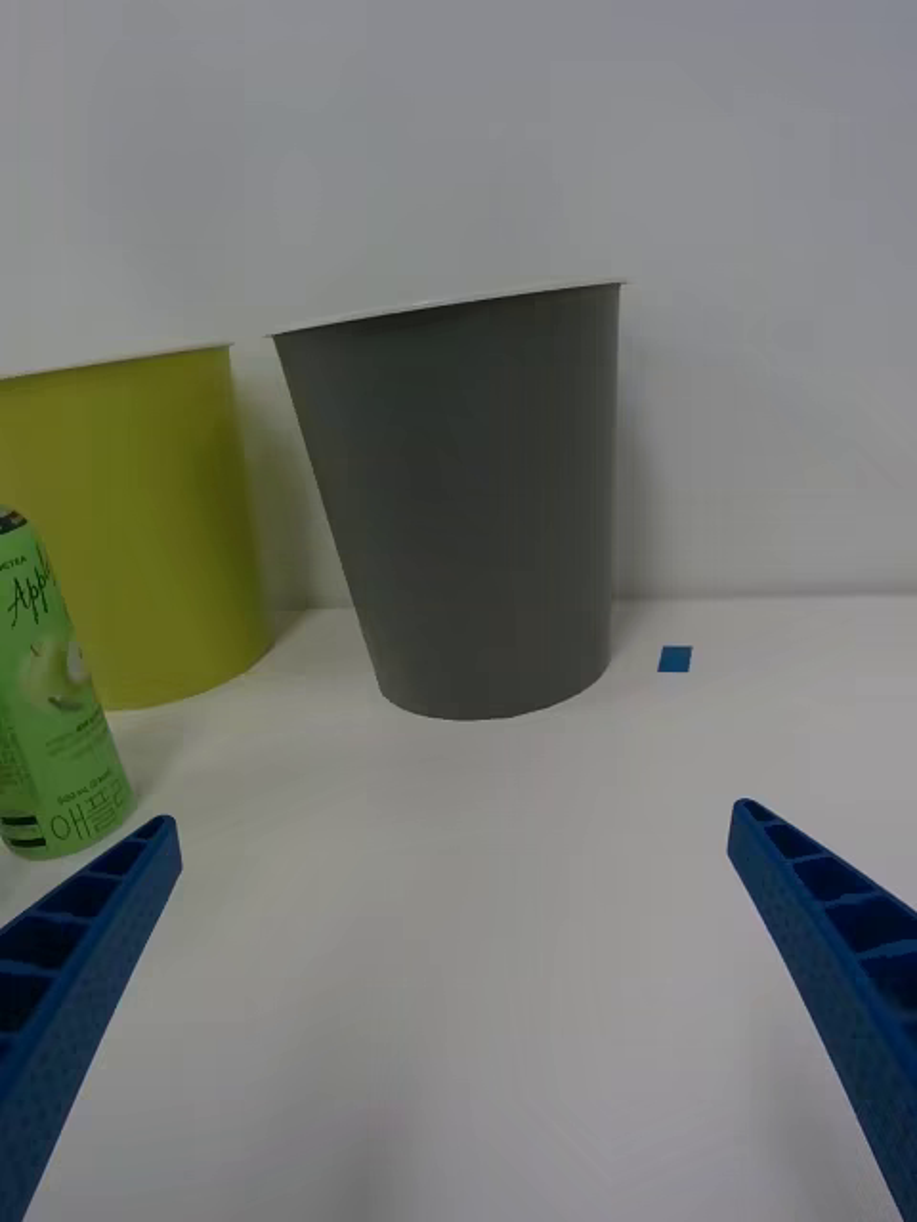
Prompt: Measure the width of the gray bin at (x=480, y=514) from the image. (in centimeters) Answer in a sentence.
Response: The true width of the gray bin at (x=480, y=514) is 16.4 cm.

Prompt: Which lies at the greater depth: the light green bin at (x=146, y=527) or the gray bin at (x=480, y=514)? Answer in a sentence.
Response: From the camera's viewpoint, the farther of the light green bin at (x=146, y=527) and the gray bin at (x=480, y=514) is the light green bin.

